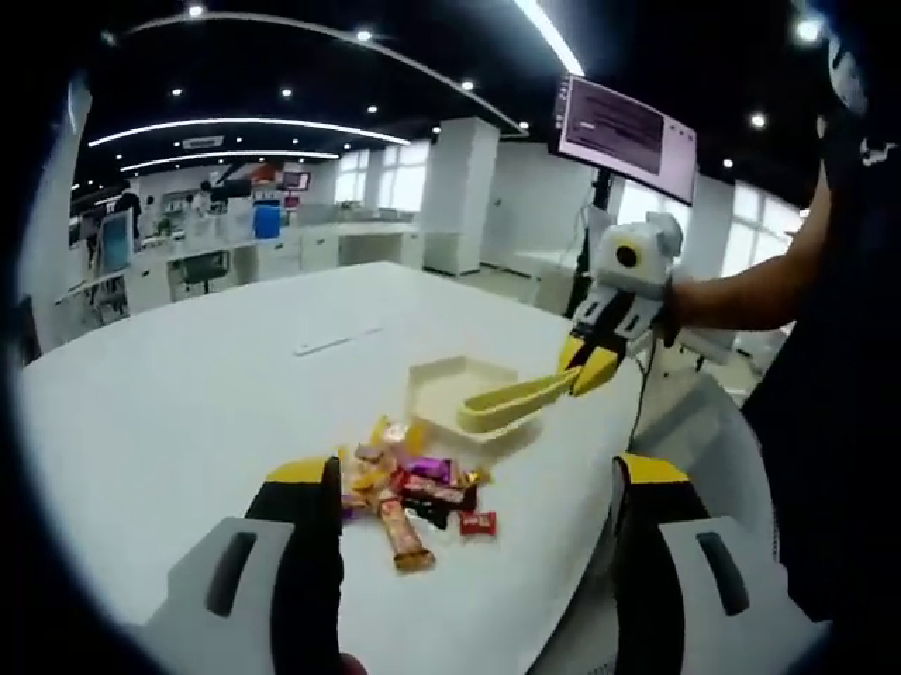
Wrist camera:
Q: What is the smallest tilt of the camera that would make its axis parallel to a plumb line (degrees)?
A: 65
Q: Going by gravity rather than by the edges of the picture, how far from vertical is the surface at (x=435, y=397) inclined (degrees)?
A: 89
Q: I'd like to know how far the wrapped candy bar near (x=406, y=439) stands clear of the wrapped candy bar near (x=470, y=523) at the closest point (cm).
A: 9.7
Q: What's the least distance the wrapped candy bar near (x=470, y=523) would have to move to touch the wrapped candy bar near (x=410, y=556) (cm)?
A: 4.1
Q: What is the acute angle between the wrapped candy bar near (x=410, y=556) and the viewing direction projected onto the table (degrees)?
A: 33
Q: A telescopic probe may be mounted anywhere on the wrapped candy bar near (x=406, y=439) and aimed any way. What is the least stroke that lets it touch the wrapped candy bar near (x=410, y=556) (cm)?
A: 6.8
